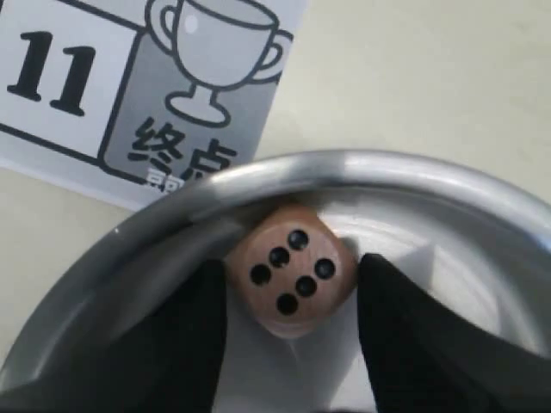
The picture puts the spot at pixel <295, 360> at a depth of 144 millimeters.
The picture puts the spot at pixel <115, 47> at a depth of 141 millimeters.
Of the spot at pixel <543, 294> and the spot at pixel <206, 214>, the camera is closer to the spot at pixel <206, 214>.
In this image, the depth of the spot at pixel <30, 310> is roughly 143 millimeters.
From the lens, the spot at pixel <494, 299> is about 140 millimeters away.
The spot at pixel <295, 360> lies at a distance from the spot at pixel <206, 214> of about 71 millimeters.
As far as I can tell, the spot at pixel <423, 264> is 142 millimeters from the camera.
